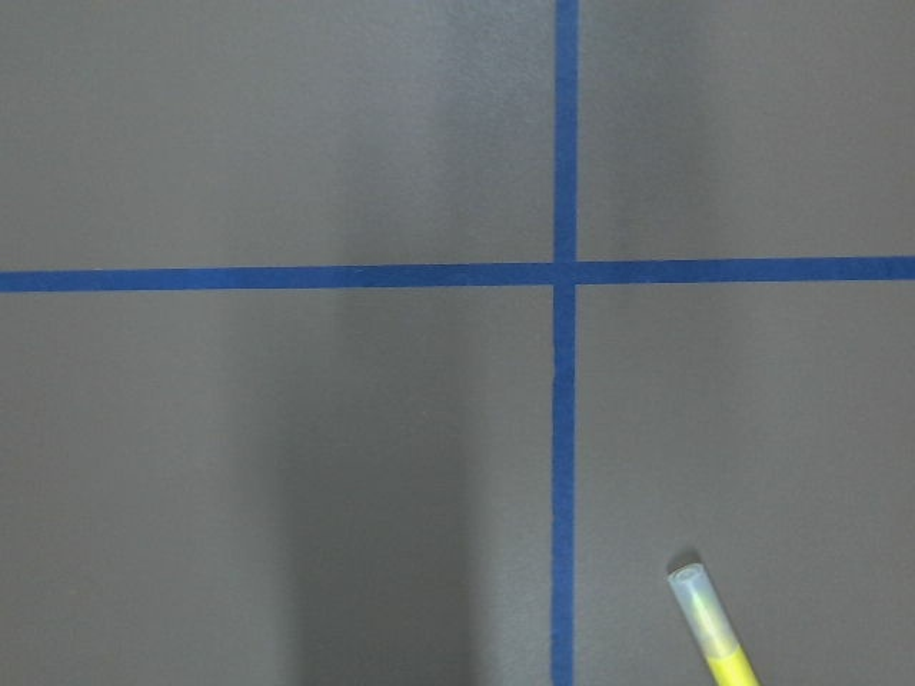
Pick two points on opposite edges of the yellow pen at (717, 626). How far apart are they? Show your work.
True size ≈ 1.6 cm
Edge pixels: (696, 637), (729, 621)
Size in the image = √((729 − 696)² + (637 − 621)²) = 37 px
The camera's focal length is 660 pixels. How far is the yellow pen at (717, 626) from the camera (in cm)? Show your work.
Depth = focal length × true size ÷ size in the image = 660 × 1.6 ÷ 37 = 28.5 cm
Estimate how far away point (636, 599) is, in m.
0.284
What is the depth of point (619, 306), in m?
0.284
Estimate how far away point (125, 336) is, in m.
0.304
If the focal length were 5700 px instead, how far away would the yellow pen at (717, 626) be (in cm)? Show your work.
Depth = focal length × true size ÷ size in the image = 5700 × 1.6 ÷ 37 = 246.5 cm
